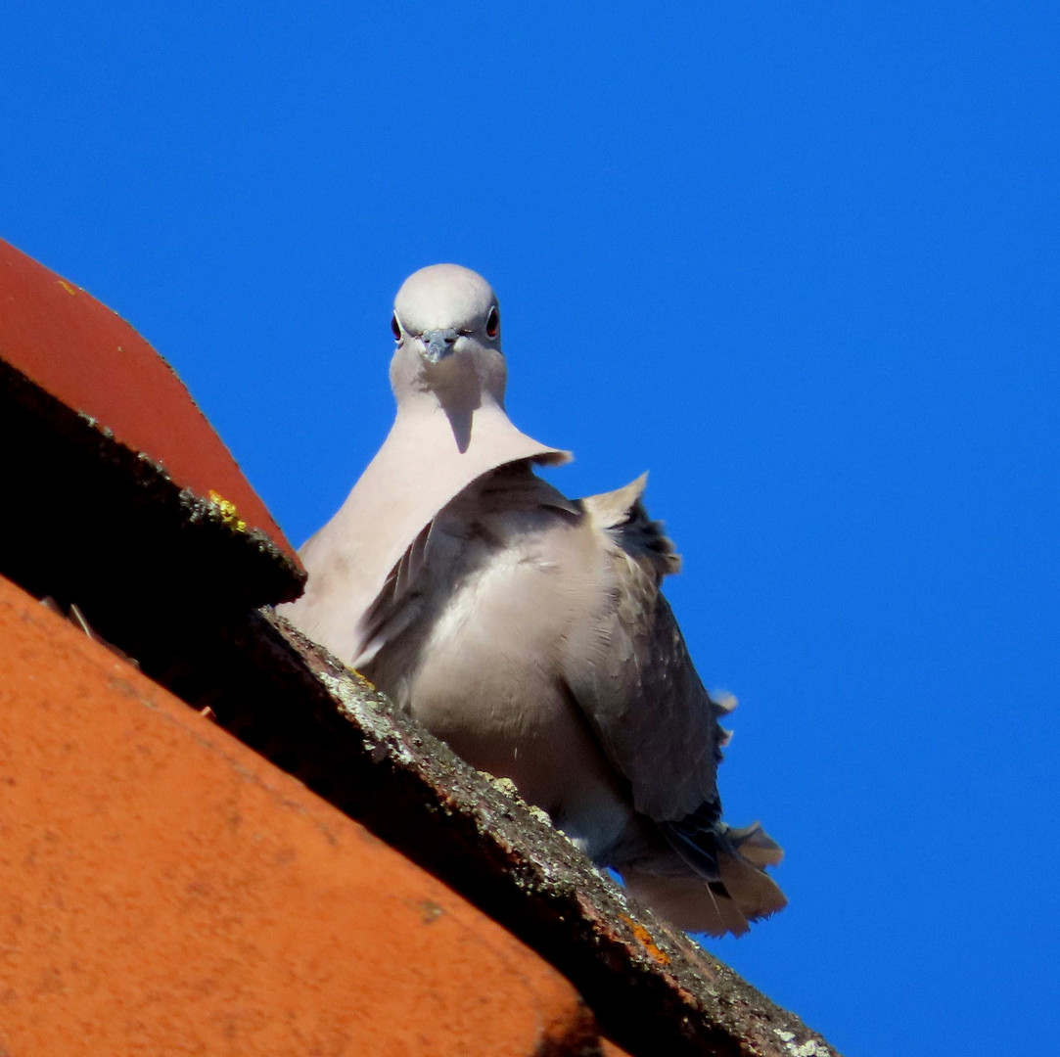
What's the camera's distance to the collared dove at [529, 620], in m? 0.806
